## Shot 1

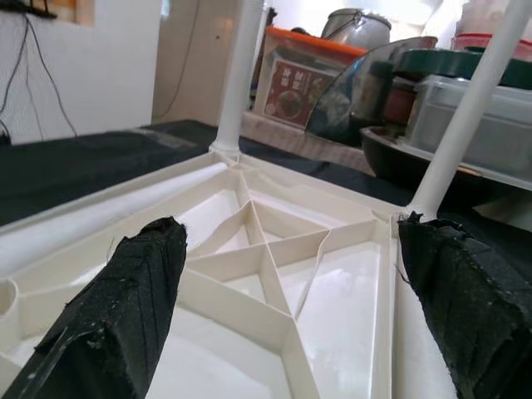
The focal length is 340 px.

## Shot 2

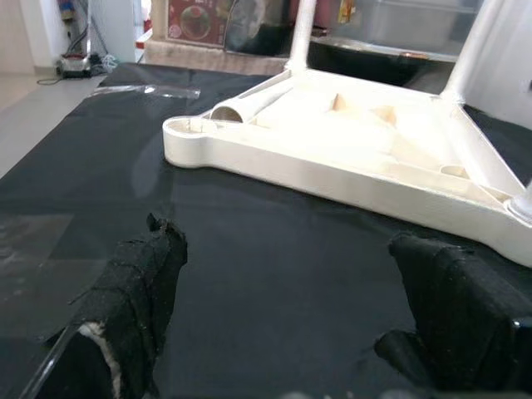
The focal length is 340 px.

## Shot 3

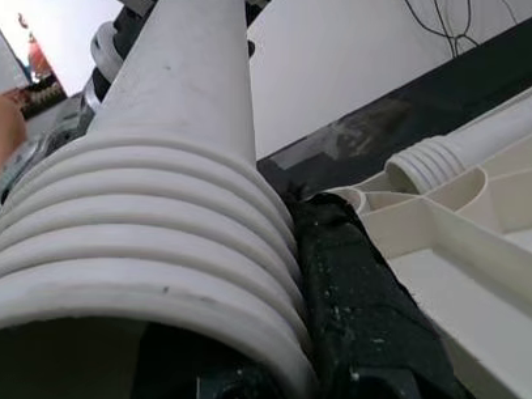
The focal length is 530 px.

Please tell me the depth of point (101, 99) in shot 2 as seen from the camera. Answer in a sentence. The distance between the lens and point (101, 99) in shot 2 is 47.8 cm.
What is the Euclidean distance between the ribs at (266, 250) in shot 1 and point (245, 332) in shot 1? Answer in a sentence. The direct distance between the ribs at (266, 250) in shot 1 and point (245, 332) in shot 1 works out to 8.3 cm.
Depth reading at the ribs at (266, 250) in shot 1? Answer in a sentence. The camera sees the ribs at (266, 250) in shot 1 at a depth of 30.5 cm.
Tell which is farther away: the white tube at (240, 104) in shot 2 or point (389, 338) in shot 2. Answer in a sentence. Looking at the white tube at (240, 104) in shot 2 and point (389, 338) in shot 2, the one further back is the white tube at (240, 104) in shot 2.
